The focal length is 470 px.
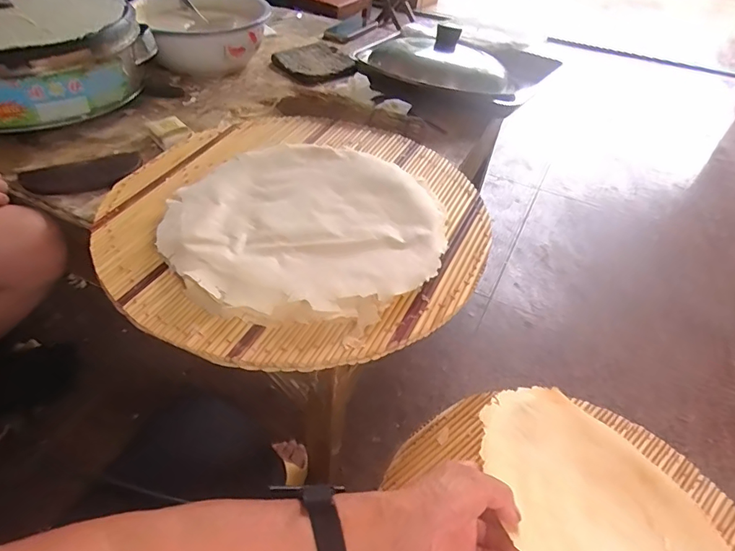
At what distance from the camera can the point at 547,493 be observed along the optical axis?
19.05 inches

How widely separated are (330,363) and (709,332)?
1142 mm

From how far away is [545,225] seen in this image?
5.138 feet

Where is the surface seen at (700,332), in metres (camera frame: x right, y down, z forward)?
(0.806, 0.139, 1.215)

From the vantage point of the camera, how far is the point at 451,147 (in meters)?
0.849

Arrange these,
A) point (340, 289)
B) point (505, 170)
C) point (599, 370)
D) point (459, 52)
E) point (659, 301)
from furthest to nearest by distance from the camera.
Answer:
1. point (505, 170)
2. point (659, 301)
3. point (599, 370)
4. point (459, 52)
5. point (340, 289)

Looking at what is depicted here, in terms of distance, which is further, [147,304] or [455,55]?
[455,55]

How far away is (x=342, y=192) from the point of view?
679 mm

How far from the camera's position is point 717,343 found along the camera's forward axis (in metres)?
1.190

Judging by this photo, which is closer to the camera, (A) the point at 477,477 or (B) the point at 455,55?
(A) the point at 477,477

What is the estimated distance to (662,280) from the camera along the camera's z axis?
1377 mm

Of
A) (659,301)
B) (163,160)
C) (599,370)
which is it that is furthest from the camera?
(659,301)

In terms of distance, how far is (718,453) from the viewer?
3.240 feet

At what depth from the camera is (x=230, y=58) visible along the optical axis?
3.864 ft

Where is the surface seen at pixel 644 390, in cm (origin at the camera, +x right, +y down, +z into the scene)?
(61.3, 25.5, 109.9)

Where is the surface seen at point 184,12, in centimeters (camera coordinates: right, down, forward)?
(-63.2, -90.7, 159.0)

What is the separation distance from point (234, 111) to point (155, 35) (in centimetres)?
35.4

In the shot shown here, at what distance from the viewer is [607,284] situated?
4.479 ft

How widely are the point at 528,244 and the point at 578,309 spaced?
0.923ft

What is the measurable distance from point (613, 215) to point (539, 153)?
1.288ft

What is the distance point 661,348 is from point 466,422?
0.762m

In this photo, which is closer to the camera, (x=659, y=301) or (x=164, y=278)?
(x=164, y=278)

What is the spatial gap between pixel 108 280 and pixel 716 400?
121.0cm
